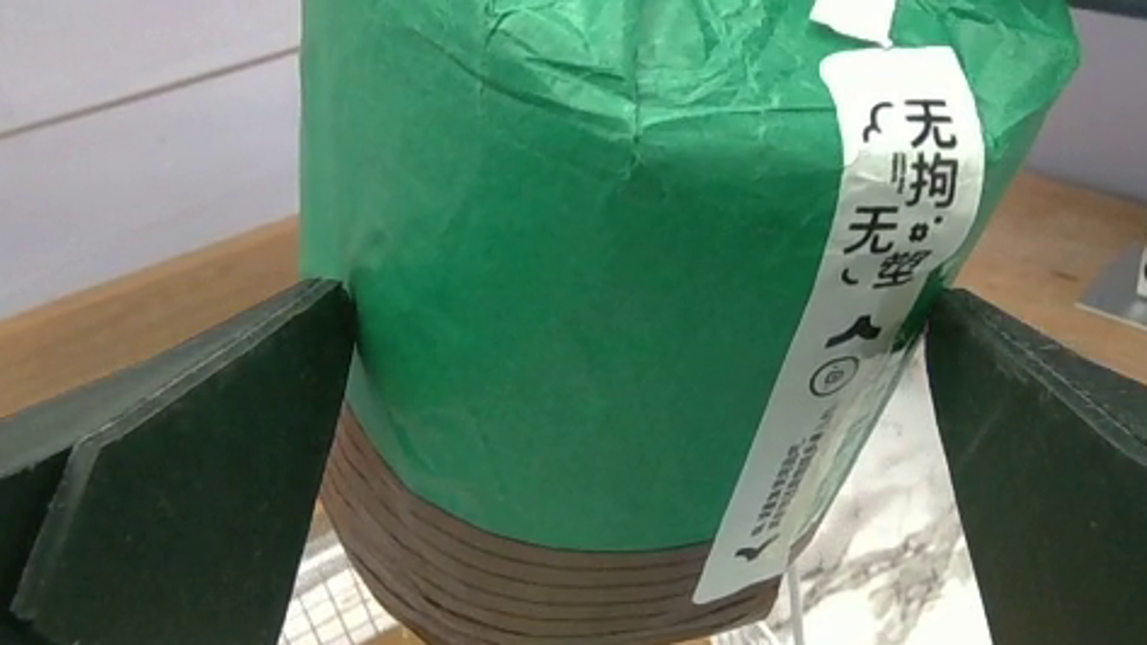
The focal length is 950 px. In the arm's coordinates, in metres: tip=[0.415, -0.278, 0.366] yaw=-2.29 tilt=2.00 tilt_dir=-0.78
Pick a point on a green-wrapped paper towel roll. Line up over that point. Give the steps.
Green-wrapped paper towel roll: at (590, 209)
Where the gripper would land: (639, 315)
Offset right in the picture ≈ 0.001 m
Offset up in the picture ≈ -0.036 m (as if seen from straight overhead; perspective puts the point's pixel above the landing spot)
Picture right, in the arm's axes = (cos(yaw), sin(yaw)) = (cos(-2.29), sin(-2.29)) = (-0.659, -0.752)
Picture up, in the arm's axes = (-sin(yaw), cos(yaw)) = (0.752, -0.659)
Move = offset right × picture right + offset up × picture up = 0.001 × (-0.659, -0.752) + (-0.036) × (0.752, -0.659) = (-0.028, 0.023) m
New position = tip + move = (0.415, -0.278) + (-0.028, 0.023) = (0.387, -0.255) m
Length of the move = √((-0.028)² + 0.023²) = 0.036 m
Lined up before the move (within 0.02 m)? 0.036 ≥ 0.02, so no
